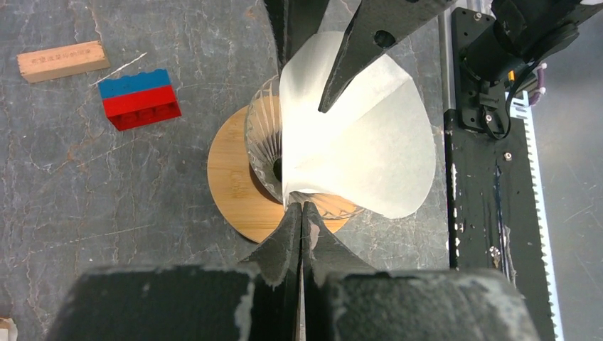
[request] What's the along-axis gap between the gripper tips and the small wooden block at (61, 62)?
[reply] 201 millimetres
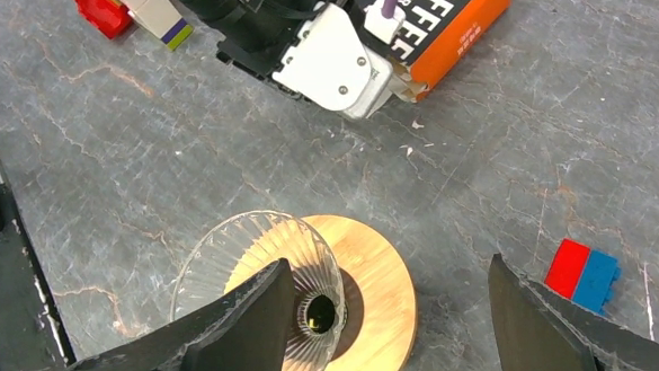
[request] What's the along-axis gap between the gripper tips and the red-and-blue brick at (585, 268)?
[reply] 97 millimetres
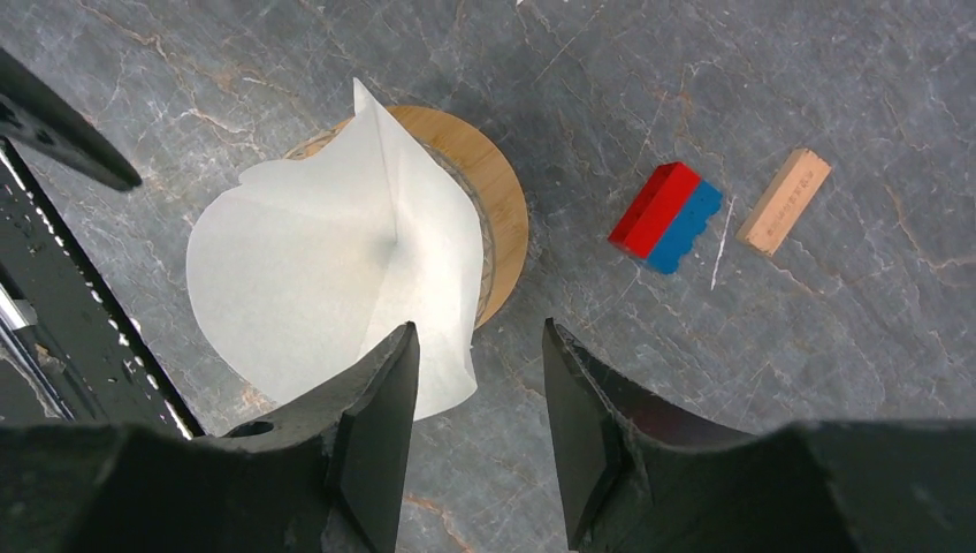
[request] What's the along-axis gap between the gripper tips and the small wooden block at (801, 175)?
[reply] 189 millimetres
